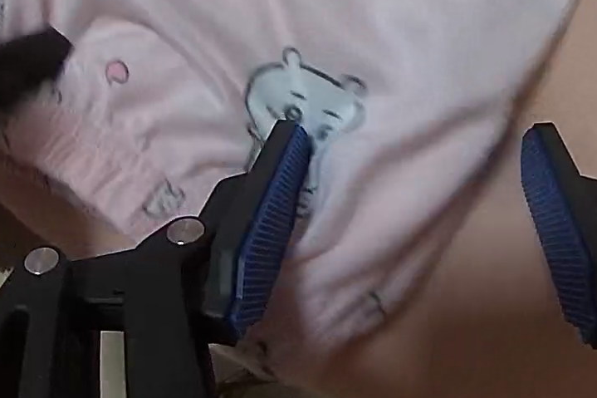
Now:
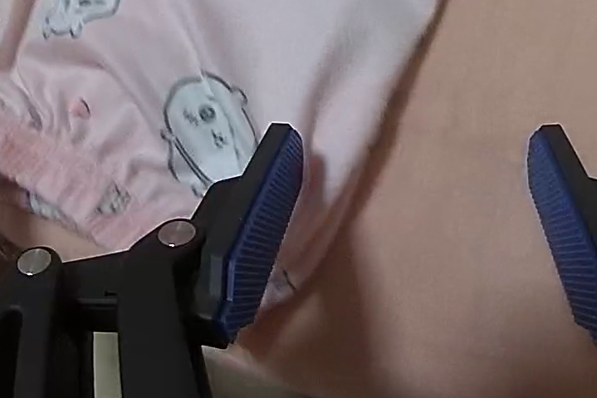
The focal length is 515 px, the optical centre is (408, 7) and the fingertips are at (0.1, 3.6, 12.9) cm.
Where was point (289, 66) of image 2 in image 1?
[405, 50]
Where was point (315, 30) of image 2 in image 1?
[436, 6]
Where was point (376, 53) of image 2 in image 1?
[508, 41]
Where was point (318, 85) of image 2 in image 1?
[440, 75]
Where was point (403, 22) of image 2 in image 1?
[543, 8]
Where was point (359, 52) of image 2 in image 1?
[488, 39]
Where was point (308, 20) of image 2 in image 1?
out of view
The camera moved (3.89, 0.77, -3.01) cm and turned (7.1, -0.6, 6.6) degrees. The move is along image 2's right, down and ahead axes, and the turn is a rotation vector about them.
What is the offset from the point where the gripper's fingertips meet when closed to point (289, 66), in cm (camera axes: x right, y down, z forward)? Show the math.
In image 1: (405, 50)
Lens distortion: small
With the camera's turn undone = (405, 50) rotated by (-7.1, 0.6, -6.6) degrees = (419, 115)
Parallax in x = 419 - 289 = 130 px
Pixels from centre = 419 - 408 = 11 px
Depth = (focal length · move right - pixels from centre · move ahead) / parallax = (515 · 3.89 - 11 · (-3.01)) / 130 = (2003.35 - (-33.11)) / 130 = 2036.46 / 130 = 15.7 cm
Right of the camera = (x - centre x) · depth / focal length = (289 - 408) · 15.7 / 515 = -3.6 cm
Down from the camera = (y - centre y) · depth / focal length = (66 - 7) · 15.7 / 515 = 1.8 cm
Offset = (right, down, depth) - fingertips = (-3.6, 1.8, 15.7) - (0.1, 3.6, 12.9) = (-3.7, -1.8, 2.8) cm
If I closed now, would that point be between the fingertips? no
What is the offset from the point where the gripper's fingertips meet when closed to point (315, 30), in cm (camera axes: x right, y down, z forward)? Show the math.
In image 1: (436, 6)
Lens distortion: small
With the camera's turn undone = (436, 6) rotated by (-7.1, 0.6, -6.6) degrees = (445, 66)
Parallax in x = 445 - 315 = 130 px
Pixels from centre = 445 - 408 = 37 px
Depth = (focal length · move right - pixels from centre · move ahead) / parallax = (515 · 3.89 - 37 · (-3.01)) / 130 = (2003.35 - (-111.37)) / 130 = 2114.72 / 130 = 16.3 cm
Right of the camera = (x - centre x) · depth / focal length = (315 - 408) · 16.3 / 515 = -2.9 cm
Down from the camera = (y - centre y) · depth / focal length = (30 - 7) · 16.3 / 515 = 0.7 cm
Offset = (right, down, depth) - fingertips = (-2.9, 0.7, 16.3) - (0.1, 3.6, 12.9) = (-3.0, -2.9, 3.4) cm
If I closed now, would that point be between the fingertips? no
